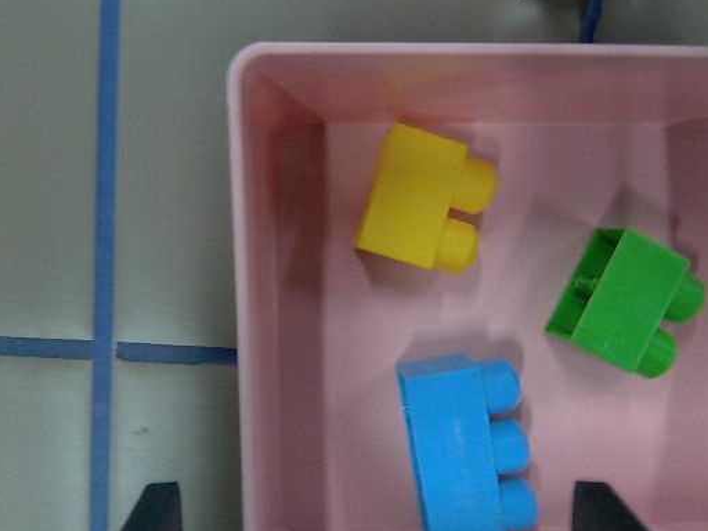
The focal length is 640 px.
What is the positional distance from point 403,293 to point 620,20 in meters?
0.18

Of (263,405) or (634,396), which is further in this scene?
(634,396)

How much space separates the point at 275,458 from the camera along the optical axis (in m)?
0.32

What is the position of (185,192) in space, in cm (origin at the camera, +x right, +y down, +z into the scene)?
(-8.8, -3.8, 33.1)

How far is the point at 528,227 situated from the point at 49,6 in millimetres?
273

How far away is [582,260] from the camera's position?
0.35 meters

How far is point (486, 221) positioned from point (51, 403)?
0.813ft

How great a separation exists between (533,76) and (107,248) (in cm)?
22.2

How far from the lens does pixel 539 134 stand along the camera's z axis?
1.121 ft

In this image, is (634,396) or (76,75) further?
(634,396)

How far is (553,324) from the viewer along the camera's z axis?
34.7cm

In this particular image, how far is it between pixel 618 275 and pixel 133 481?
0.27 meters

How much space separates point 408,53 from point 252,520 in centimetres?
18.2

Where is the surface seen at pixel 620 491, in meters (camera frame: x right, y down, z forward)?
(0.146, 0.124, 0.357)

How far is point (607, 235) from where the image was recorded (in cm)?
33.9

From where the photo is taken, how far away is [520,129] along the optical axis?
341mm

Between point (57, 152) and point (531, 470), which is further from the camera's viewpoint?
point (531, 470)

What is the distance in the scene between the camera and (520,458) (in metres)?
0.32

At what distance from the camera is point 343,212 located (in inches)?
13.21

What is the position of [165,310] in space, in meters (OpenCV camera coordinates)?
(-0.099, 0.024, 0.334)

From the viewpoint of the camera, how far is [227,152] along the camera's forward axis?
0.33 meters

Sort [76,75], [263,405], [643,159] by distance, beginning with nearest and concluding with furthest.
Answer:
1. [263,405]
2. [76,75]
3. [643,159]

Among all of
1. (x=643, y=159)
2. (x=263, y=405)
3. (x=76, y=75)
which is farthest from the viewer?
(x=643, y=159)
